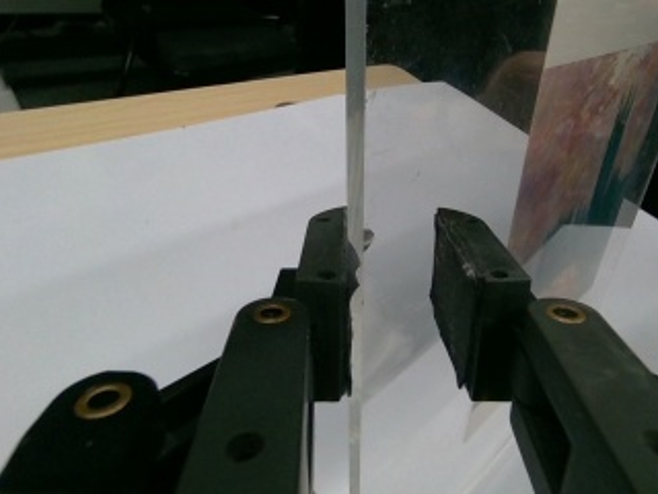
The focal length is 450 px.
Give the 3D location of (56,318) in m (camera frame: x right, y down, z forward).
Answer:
(-0.161, 0.042, 0.277)

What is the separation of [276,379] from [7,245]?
1.050 ft

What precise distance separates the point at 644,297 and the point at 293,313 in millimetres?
432

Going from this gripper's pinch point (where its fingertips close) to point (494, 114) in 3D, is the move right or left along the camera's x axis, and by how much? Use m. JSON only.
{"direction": "right", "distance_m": 0.024}

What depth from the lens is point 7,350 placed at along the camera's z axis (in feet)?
0.85

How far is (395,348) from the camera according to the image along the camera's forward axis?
0.12 metres

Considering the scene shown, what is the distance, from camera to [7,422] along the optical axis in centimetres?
23.2

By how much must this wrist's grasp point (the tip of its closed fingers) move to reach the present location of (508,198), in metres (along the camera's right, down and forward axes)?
(0.041, -0.018, 0.034)

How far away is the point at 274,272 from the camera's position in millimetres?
331

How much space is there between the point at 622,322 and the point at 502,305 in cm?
36.1

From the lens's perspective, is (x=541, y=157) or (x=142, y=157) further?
(x=142, y=157)

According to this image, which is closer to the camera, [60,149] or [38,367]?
[38,367]

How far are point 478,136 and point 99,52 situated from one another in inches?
83.01

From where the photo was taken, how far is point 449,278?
0.09m

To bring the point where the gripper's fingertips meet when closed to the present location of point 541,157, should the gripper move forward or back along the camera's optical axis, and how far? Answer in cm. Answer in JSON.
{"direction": "forward", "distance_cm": 4.4}

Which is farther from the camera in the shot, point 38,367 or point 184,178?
point 184,178

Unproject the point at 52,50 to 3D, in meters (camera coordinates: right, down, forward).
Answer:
(-1.056, -0.754, 1.789)

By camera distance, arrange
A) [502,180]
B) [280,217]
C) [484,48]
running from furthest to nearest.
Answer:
[280,217] → [502,180] → [484,48]

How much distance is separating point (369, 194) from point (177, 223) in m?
0.29

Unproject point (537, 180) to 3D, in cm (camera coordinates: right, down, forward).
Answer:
(7.7, -2.5, 15.9)

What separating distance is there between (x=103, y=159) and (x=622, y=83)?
1.227 ft

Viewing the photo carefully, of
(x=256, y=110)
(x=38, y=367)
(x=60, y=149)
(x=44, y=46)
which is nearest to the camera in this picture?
(x=38, y=367)

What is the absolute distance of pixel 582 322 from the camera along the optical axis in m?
0.07

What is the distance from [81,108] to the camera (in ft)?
1.54

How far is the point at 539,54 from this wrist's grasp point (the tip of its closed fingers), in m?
0.07

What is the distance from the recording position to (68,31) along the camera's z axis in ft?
6.17

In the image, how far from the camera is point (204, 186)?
1.268 ft
